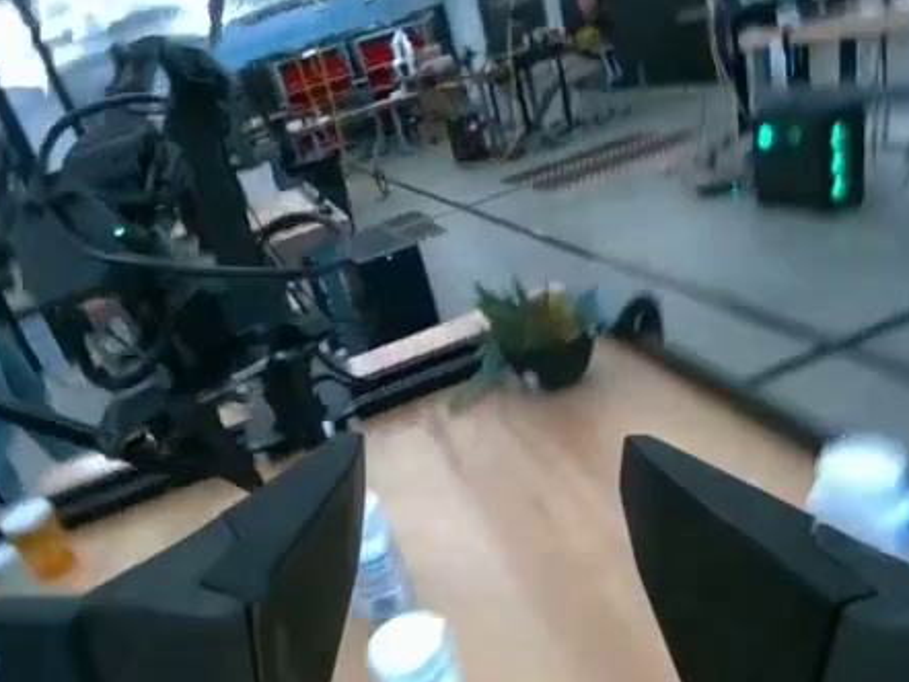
Input: gripper left or right of the white-capped medicine bottle at (408, 654)? Return JSON.
Output: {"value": "right"}
Input: Does the white bottle at (866, 498) lie to the left of the gripper? Return JSON.
Output: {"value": false}
Input: Which way, up or down in the image, would the white-capped medicine bottle at (408, 654) have to slide to end up at the white bottle at (866, 498)? Return JSON.
Output: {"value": "up"}
Input: Would the gripper's fingertips be past the white-capped medicine bottle at (408, 654) after a 100 mm push forward? Return JSON.
Output: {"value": false}
